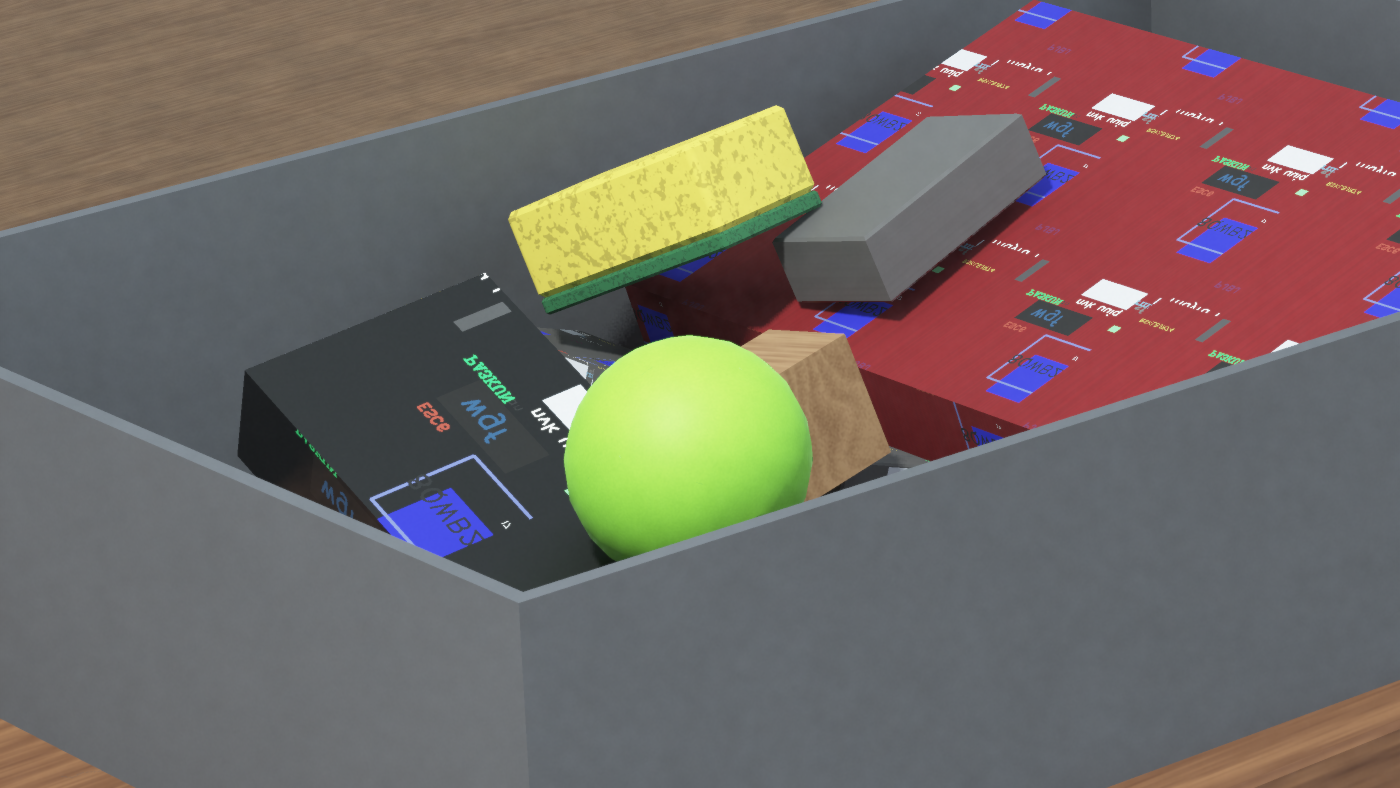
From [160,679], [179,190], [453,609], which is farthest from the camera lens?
[179,190]

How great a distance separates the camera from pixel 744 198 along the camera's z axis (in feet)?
6.859

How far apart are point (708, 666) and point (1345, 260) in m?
0.371

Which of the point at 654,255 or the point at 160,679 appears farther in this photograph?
the point at 654,255

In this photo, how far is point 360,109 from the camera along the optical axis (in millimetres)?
5328

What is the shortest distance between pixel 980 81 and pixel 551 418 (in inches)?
13.55

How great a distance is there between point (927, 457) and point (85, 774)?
1.060 ft

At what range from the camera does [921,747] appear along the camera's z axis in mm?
1827

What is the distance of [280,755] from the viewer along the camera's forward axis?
1.839m

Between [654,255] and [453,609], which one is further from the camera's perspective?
[654,255]

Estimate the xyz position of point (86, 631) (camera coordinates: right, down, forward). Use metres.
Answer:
(-0.191, 0.074, 1.915)

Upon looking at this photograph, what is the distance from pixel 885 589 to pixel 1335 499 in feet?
0.598

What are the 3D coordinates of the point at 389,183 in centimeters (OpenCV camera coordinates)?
(-10.8, -7.4, 215.3)

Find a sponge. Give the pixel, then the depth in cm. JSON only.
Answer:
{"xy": [664, 210], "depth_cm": 209.0}

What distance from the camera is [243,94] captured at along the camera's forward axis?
212.09 inches

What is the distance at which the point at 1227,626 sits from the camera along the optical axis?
189.6 cm

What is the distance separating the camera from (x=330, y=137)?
5252 mm

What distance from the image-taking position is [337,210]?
7.026 ft
